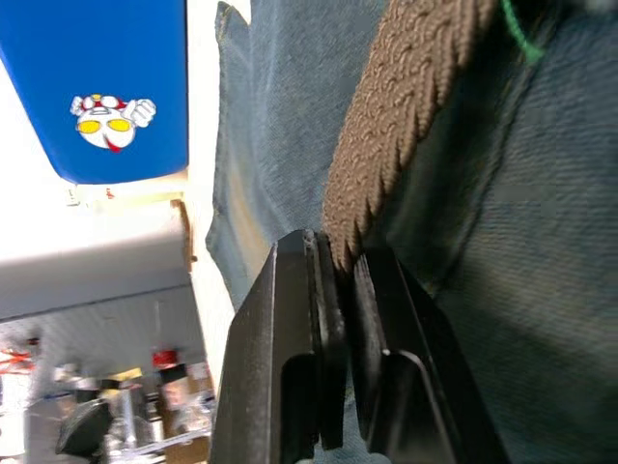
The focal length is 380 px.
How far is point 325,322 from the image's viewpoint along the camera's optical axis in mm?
63

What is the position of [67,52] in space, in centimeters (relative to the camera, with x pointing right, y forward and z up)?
(-27.3, 42.3, 19.8)

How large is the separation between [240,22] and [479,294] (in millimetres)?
239

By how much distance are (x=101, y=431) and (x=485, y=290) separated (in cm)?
26.6

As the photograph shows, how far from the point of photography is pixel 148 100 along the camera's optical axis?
503 mm

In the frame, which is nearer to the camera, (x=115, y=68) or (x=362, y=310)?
(x=362, y=310)

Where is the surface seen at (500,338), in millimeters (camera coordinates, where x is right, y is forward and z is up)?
(41, 81, -24)

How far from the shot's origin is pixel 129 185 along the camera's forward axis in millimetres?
675

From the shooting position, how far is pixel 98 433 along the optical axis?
245mm

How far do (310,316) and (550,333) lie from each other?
0.154 ft

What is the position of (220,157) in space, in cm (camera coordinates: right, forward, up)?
(-8.6, 36.7, 6.9)

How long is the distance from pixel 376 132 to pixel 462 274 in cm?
4.0

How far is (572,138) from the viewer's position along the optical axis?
0.063m

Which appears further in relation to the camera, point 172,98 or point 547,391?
point 172,98

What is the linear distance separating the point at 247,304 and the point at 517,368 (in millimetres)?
58

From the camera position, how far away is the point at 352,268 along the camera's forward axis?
0.241 feet

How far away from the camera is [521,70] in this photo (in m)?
0.065

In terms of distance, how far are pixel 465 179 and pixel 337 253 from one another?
0.106 ft

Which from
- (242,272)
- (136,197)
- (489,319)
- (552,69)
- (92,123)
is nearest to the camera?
(552,69)

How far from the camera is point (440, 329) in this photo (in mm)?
62

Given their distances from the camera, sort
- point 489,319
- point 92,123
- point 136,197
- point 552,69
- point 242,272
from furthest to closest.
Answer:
1. point 136,197
2. point 92,123
3. point 242,272
4. point 489,319
5. point 552,69

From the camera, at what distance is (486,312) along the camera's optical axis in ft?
0.274

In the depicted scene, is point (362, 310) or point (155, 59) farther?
point (155, 59)
